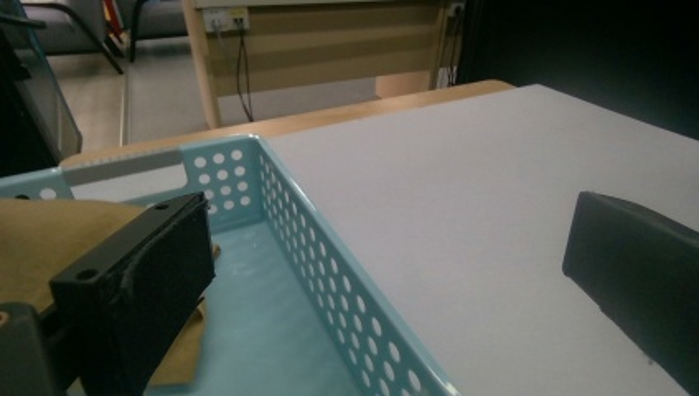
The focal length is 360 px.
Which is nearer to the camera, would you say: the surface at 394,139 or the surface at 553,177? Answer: The surface at 553,177.
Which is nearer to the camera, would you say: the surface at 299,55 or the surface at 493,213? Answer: The surface at 493,213.
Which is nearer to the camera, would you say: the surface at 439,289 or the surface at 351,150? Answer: The surface at 439,289.
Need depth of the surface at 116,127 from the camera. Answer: Approx. 2091 millimetres.
